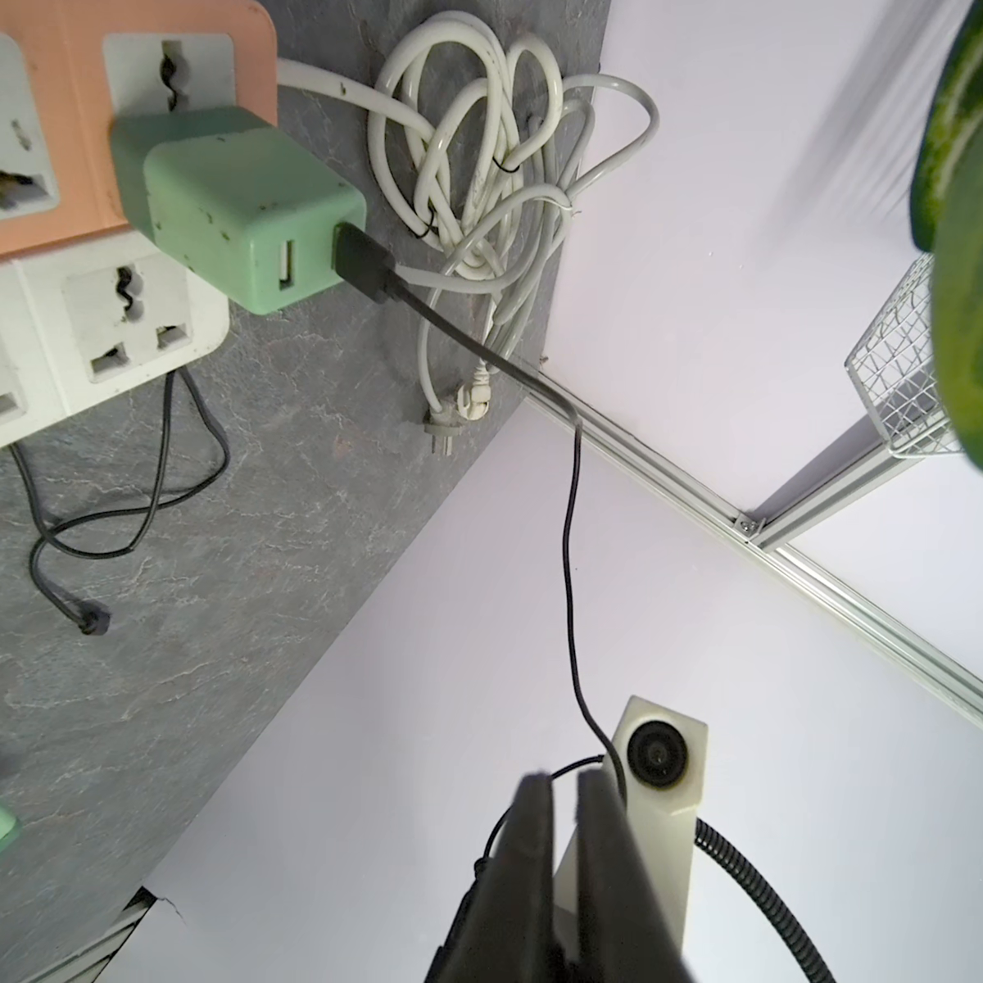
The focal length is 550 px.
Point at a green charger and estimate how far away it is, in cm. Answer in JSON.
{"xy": [231, 196], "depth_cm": 12.8}
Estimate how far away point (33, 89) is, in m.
0.114
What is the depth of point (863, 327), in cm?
49.3
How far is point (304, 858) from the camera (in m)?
0.619
